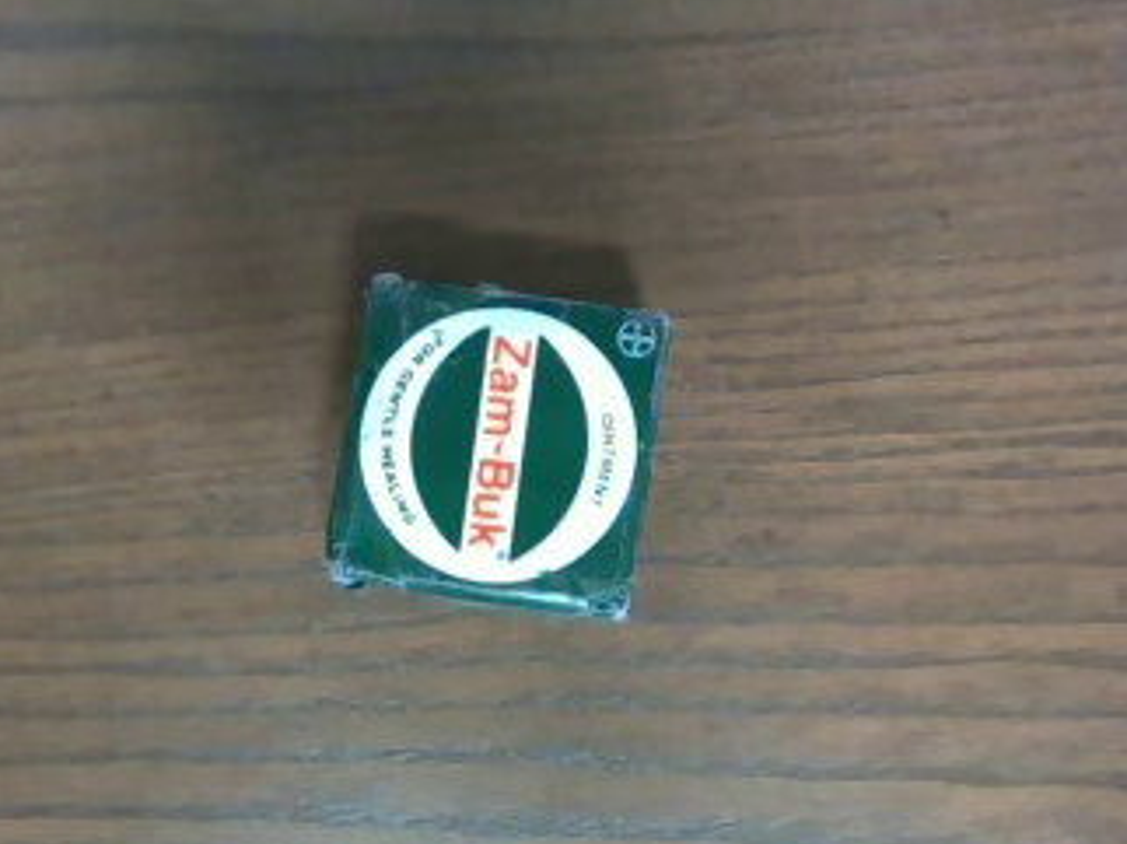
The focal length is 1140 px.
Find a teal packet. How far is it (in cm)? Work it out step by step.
Position in the image: (495, 474)
Edge pixels: (477, 600), (518, 294)
Apparent span = √((518 - 477)² + (600 - 294)²) = 309 px
True span ≈ 6.2 cm
Depth = focal length · true span / apparent span = 1140 · 6.2 / 309 = 22.9 cm
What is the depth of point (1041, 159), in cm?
25.1
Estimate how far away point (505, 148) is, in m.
0.258
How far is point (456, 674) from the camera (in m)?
0.255
